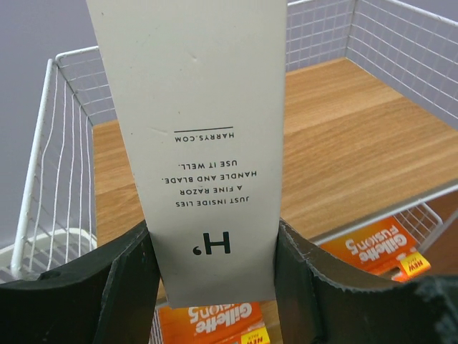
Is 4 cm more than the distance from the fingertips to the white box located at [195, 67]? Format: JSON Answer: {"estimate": false}
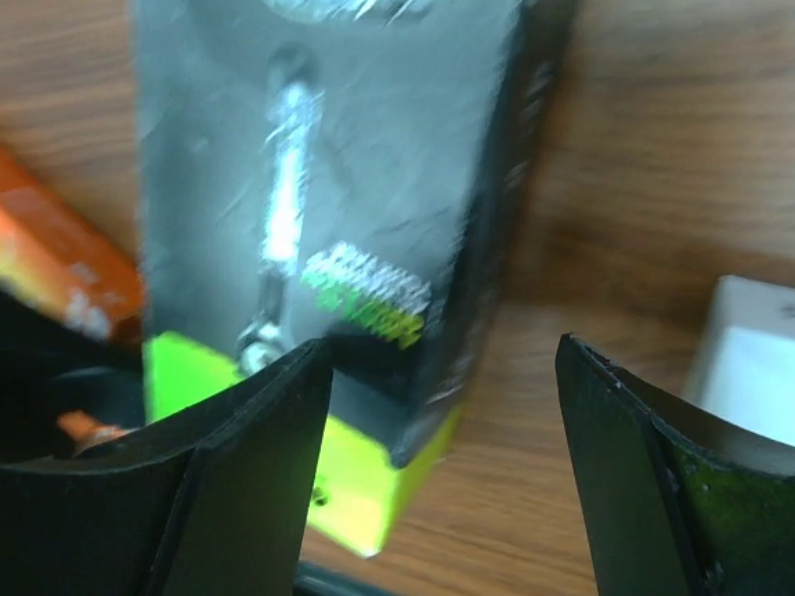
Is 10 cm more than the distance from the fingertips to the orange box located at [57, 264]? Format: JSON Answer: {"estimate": false}
